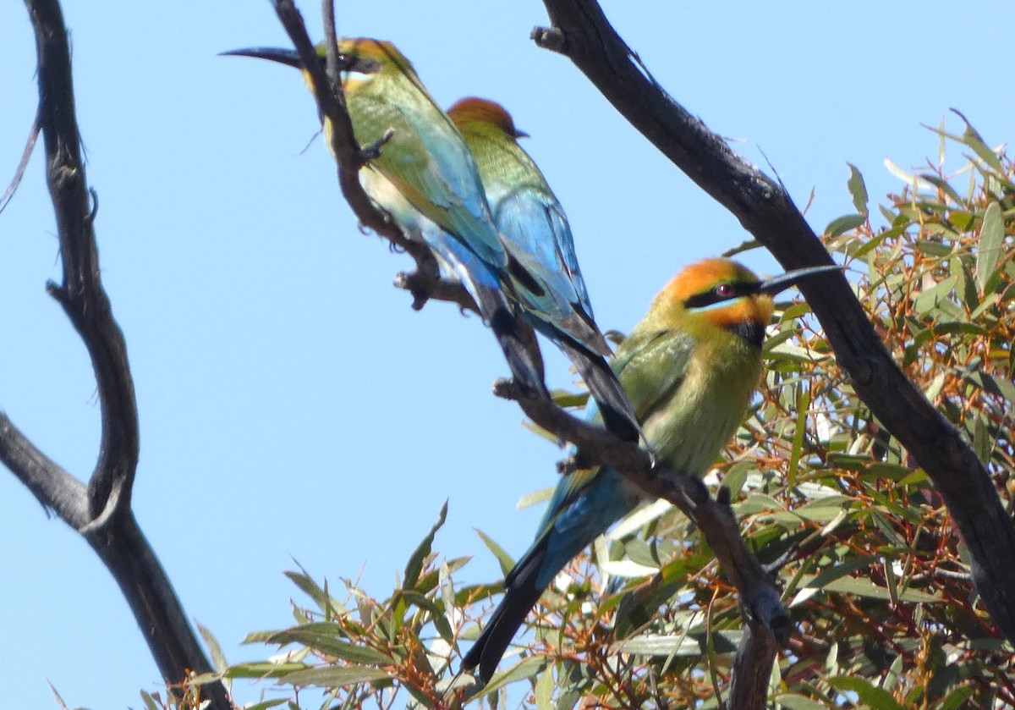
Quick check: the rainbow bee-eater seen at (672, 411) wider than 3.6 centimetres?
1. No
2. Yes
2.
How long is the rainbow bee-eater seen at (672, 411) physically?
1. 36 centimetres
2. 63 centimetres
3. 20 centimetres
3.
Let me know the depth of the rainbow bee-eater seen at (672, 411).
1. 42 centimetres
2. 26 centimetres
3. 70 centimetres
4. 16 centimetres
3.
